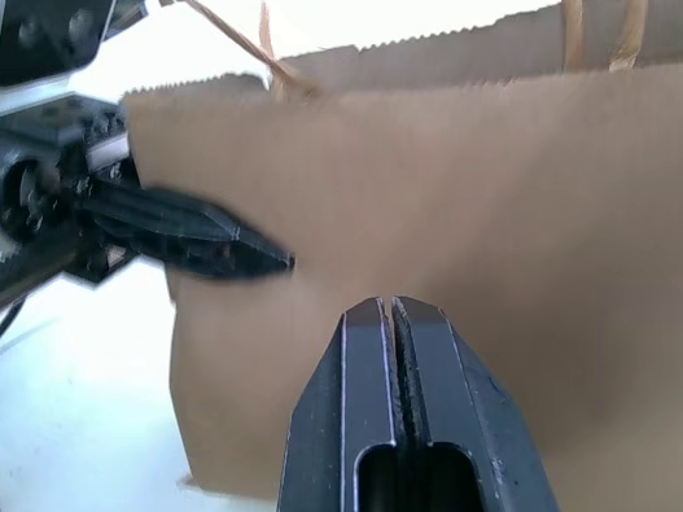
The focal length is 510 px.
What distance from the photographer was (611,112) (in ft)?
0.29

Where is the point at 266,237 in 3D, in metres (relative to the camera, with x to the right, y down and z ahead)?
(-0.020, -0.005, 0.137)

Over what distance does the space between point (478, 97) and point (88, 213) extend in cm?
12.5

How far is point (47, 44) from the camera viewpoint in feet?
0.51

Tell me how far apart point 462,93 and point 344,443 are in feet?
0.23

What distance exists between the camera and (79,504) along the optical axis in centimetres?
22.4

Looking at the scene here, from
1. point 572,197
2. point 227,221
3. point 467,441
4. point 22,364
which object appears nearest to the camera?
point 467,441

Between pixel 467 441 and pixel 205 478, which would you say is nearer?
pixel 467 441

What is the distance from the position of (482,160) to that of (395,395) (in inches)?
2.15

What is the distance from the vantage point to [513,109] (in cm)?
9.6

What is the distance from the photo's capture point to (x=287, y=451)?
0.206 feet

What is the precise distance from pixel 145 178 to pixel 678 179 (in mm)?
135

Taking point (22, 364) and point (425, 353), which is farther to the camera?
point (22, 364)

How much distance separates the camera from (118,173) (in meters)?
0.17

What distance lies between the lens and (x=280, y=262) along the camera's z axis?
0.13 metres

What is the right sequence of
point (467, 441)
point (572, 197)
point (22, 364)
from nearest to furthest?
point (467, 441)
point (572, 197)
point (22, 364)

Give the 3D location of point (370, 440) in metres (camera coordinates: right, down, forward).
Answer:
(0.003, 0.022, 0.061)

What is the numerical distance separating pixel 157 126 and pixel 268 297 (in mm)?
56

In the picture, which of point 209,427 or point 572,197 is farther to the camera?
point 209,427

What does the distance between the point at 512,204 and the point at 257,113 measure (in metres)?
0.07

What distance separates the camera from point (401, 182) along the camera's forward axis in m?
0.11

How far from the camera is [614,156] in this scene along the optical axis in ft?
0.29

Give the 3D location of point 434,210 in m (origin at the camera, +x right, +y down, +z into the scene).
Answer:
(0.020, -0.010, 0.109)
